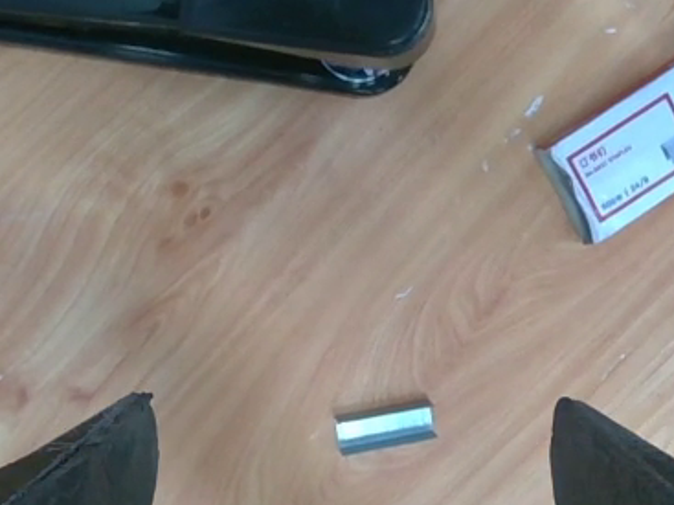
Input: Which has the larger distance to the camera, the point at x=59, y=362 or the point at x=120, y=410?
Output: The point at x=59, y=362
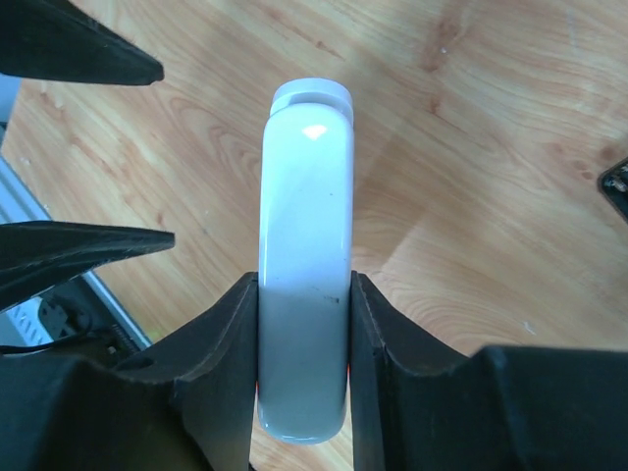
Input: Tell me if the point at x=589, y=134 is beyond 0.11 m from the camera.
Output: Yep
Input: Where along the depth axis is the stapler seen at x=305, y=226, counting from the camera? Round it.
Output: 0.12 m
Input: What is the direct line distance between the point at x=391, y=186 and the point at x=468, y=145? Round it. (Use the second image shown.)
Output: 0.04 m
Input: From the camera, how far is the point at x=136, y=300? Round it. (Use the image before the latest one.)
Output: 0.27 m
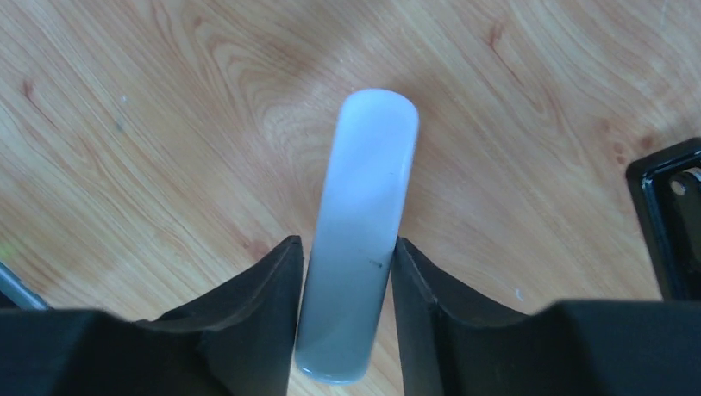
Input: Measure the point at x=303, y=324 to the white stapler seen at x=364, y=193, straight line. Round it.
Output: 0.05 m
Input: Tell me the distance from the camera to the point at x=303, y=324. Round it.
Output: 0.12 m
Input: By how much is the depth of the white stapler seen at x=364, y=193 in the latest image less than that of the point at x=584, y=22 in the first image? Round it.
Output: 0.16 m
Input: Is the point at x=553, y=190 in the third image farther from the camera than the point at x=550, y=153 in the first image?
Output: Nope
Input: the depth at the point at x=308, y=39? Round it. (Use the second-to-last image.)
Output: 0.24 m
